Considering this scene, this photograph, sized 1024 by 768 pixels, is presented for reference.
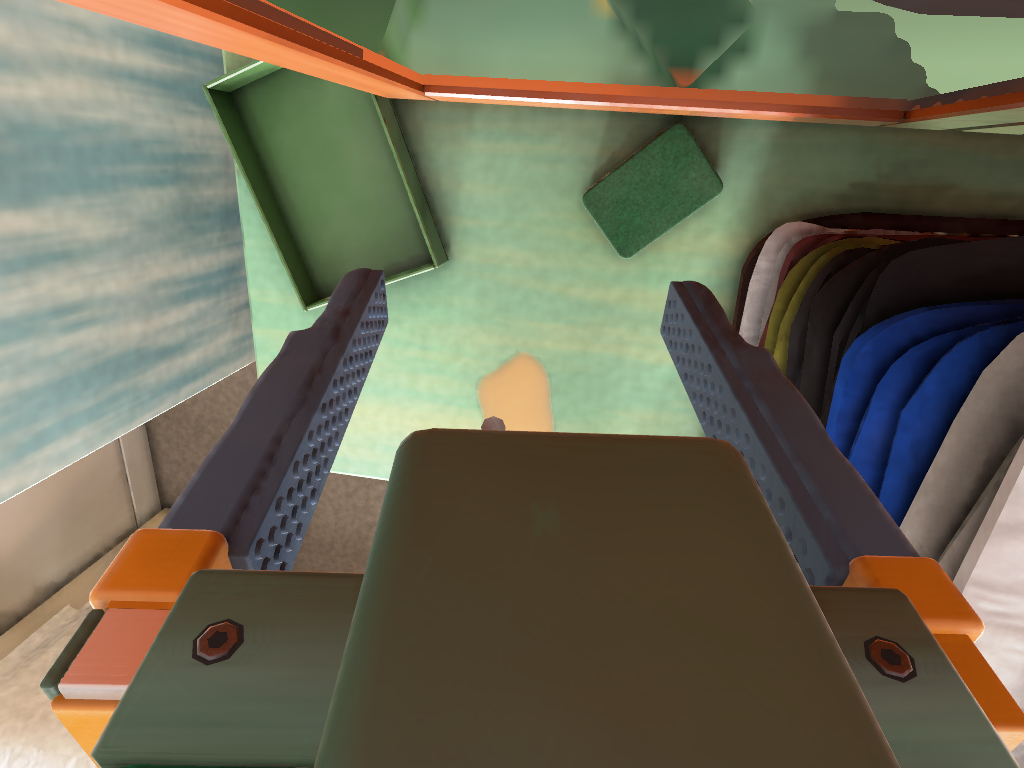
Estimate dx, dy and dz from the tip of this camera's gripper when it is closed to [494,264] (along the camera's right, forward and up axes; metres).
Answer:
(-0.020, 0.355, 0.085)

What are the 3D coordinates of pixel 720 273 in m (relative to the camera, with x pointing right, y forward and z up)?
(0.181, 0.494, 0.096)

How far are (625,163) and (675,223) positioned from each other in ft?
0.202

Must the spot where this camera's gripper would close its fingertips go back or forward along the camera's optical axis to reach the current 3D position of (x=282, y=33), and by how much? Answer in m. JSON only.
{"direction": "forward", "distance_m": 0.073}

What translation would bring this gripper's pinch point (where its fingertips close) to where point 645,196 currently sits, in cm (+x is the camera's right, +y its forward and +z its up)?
(10.2, 28.5, 12.4)

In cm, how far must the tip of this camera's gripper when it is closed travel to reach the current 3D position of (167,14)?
16.3

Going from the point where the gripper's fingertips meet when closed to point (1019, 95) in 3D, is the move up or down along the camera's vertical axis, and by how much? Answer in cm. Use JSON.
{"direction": "up", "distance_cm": 11.6}

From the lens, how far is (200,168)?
0.652m

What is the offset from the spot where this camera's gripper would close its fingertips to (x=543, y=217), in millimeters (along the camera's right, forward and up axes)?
(23, 333, 122)

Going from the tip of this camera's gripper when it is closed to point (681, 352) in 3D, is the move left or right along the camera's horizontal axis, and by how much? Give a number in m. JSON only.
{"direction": "right", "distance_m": 0.040}

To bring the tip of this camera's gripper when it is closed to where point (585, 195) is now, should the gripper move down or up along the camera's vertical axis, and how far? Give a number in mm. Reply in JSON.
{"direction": "up", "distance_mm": 127}

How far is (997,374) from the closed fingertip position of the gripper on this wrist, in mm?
165

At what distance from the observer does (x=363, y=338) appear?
0.457ft

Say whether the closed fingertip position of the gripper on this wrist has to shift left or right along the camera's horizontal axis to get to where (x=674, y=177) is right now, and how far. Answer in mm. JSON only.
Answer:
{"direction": "right", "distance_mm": 122}

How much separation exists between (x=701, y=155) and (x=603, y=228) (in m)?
0.090

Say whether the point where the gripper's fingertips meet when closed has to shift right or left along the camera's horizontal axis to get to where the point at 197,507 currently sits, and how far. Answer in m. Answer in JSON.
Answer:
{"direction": "left", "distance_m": 0.050}

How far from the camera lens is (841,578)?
8.1cm

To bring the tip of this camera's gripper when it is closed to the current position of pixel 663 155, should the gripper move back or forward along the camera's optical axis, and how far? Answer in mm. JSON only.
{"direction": "forward", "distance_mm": 272}

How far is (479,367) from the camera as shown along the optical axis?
22.07 inches

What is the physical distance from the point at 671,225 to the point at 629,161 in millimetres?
60
